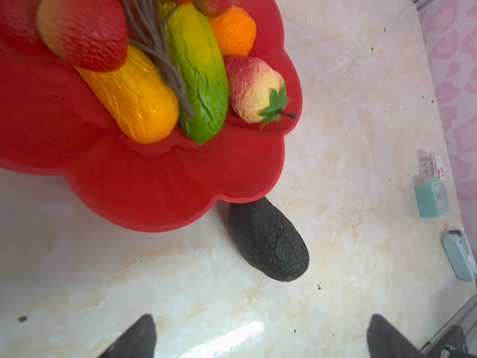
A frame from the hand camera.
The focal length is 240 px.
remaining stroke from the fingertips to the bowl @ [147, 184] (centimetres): 9.1
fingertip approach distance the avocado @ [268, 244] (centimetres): 9.8
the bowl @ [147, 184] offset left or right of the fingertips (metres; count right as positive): -0.076
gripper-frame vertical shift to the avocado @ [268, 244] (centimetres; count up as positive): -3.8
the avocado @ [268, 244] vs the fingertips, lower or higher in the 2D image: higher
